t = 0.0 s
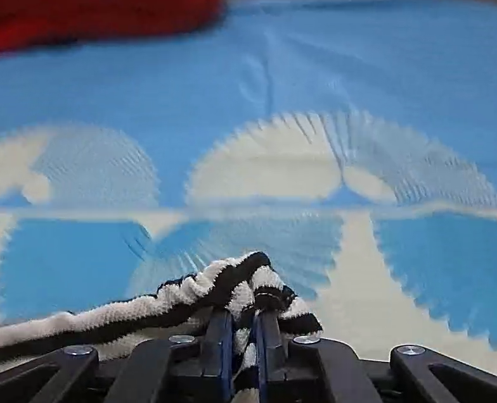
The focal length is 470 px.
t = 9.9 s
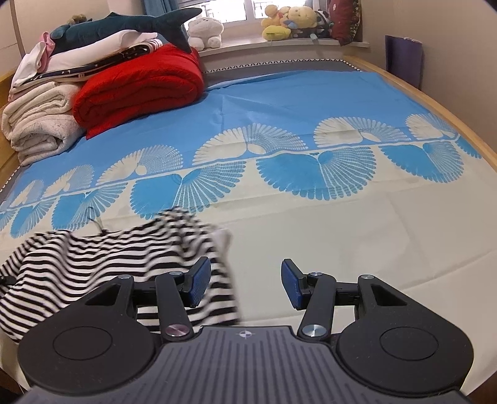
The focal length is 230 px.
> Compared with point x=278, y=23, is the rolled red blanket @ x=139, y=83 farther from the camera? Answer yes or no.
no
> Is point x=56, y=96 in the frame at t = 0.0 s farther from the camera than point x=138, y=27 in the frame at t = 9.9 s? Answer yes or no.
no
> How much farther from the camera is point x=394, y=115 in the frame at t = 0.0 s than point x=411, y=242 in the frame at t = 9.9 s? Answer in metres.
0.185 meters
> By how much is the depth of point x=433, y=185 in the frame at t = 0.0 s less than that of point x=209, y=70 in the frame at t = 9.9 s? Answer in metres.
0.744 meters
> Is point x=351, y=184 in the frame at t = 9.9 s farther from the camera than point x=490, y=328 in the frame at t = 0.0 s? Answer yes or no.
yes
